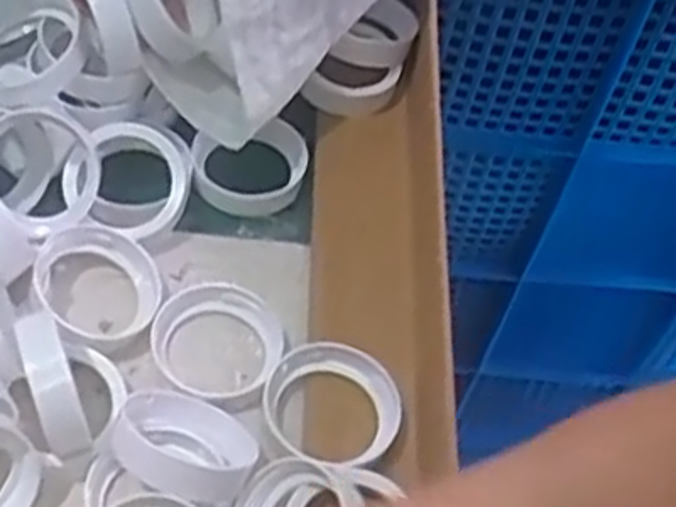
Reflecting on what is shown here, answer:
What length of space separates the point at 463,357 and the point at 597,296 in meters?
0.152

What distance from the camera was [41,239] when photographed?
1.471ft

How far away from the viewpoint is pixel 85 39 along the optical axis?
1.460 feet

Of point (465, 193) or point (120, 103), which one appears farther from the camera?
point (465, 193)

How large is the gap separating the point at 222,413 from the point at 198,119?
0.132 metres

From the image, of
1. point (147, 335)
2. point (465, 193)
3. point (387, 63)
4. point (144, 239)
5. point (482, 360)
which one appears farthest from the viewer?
point (482, 360)

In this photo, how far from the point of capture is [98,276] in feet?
1.517

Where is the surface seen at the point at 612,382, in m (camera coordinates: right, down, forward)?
(0.262, 0.124, 1.065)

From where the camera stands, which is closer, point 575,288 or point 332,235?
point 332,235

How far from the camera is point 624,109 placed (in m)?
0.777

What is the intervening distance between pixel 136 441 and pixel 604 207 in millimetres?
558

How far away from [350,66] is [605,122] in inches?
12.73

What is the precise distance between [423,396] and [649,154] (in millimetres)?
443

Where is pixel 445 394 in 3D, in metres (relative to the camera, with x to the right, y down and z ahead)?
(0.040, 0.053, 0.415)

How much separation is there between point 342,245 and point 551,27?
298 millimetres

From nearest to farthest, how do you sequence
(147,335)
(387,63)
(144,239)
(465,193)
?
(147,335) → (144,239) → (387,63) → (465,193)

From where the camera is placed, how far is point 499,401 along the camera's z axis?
1.099 meters

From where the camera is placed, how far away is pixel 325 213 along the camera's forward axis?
493mm

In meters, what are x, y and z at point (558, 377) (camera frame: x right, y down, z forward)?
(0.211, 0.119, 1.063)

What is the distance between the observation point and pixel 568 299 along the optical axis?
961 millimetres

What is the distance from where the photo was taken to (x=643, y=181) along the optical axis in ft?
2.703

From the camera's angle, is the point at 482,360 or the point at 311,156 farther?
the point at 482,360

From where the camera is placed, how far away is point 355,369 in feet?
1.466
